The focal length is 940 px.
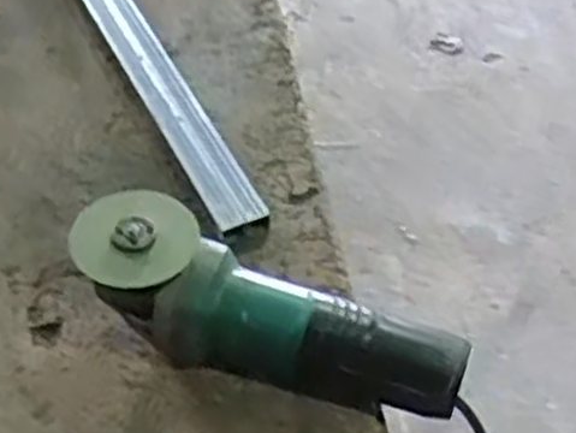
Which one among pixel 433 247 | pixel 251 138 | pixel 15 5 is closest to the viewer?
pixel 251 138

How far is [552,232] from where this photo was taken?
1.667 m

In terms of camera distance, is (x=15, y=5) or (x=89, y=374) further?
(x=15, y=5)

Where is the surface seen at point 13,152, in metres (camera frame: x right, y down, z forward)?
(-0.232, -0.055, 0.808)

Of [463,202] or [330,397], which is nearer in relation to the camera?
[330,397]

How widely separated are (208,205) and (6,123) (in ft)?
0.707

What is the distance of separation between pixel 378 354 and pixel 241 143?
11.04 inches

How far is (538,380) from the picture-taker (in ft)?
4.815

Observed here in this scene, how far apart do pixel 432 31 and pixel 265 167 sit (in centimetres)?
133.1

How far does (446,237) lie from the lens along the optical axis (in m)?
1.674

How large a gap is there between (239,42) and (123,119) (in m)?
0.148

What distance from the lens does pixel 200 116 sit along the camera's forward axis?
0.819 meters

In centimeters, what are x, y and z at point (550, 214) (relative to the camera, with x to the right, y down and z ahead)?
(48.0, -0.3, 169.2)

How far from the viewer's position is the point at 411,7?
2.112 metres

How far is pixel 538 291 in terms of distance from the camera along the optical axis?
1580 mm

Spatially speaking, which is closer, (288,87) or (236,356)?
(236,356)

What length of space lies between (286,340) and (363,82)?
1399 mm

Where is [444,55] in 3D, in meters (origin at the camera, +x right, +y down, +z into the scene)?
(0.339, -0.348, 2.010)

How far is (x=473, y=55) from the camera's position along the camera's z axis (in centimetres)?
201.9

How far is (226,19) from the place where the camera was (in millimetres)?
930

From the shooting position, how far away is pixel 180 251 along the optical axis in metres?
0.642

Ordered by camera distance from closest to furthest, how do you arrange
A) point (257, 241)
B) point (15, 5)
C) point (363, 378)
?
1. point (363, 378)
2. point (257, 241)
3. point (15, 5)

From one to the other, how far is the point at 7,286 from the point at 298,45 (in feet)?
4.822
